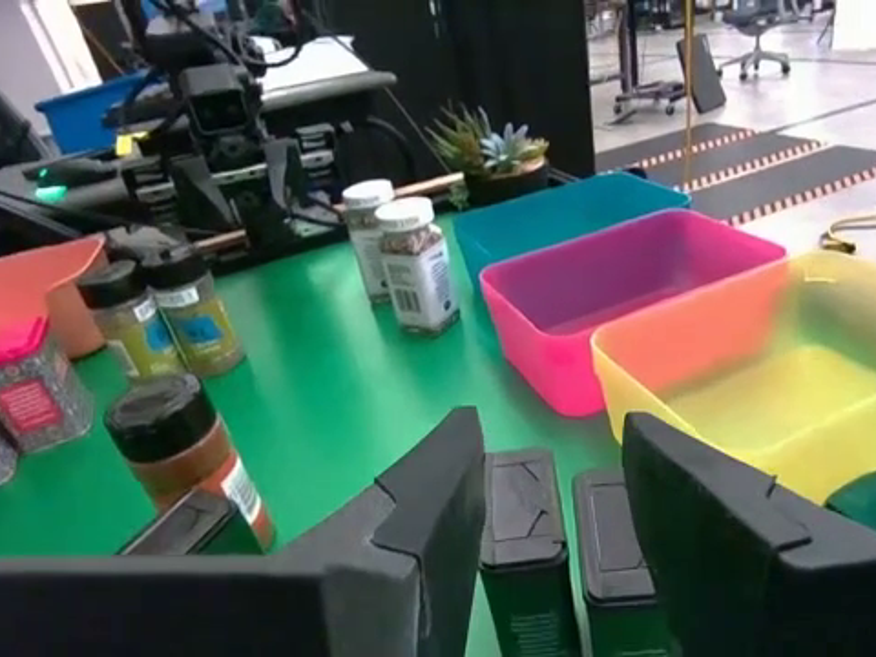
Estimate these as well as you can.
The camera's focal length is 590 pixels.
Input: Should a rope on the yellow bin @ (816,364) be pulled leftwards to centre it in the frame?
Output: yes
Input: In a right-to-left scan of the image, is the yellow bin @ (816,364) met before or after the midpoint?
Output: before
